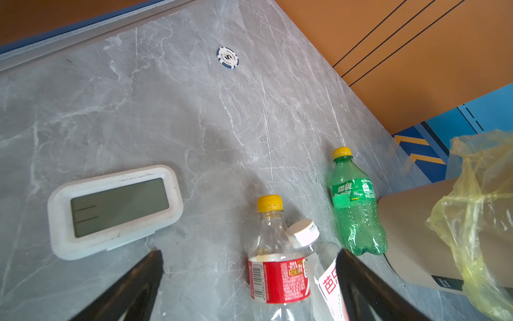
Operator: If the picture were reflected across its vertical centre line, is the white digital clock at 113,208 then to the right or left of the red-labelled bottle at 277,277?
Robot: Right
Operator: Counting objects from the left edge of the photo, would the white digital clock at 113,208 be counted before the red-labelled bottle at 277,277?
Robot: Yes
